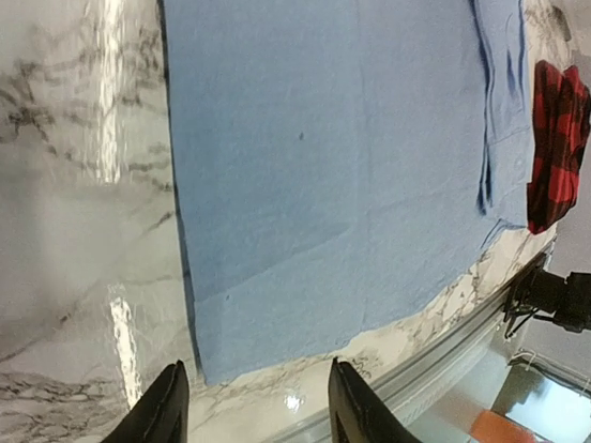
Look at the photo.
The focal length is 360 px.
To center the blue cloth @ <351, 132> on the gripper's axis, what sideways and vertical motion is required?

Right by 4.3 centimeters and up by 4.6 centimeters

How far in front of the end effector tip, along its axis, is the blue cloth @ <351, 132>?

9.4 centimeters

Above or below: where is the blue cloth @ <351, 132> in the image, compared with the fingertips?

Above

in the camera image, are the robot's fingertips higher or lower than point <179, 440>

Higher

